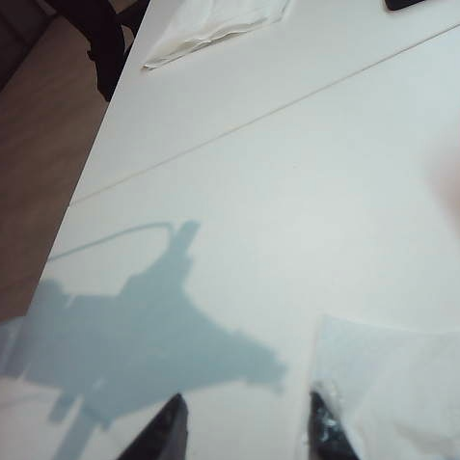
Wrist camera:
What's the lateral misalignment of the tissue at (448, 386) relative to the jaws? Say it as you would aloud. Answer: Seven centimetres to the right
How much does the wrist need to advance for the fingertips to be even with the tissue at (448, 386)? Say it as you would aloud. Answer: Five centimetres
